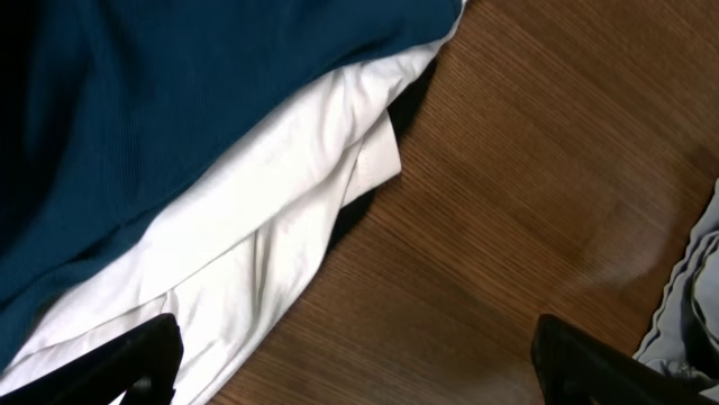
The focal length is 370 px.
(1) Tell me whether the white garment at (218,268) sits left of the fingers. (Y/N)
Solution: Y
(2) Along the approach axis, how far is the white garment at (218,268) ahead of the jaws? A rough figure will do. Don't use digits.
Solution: six centimetres
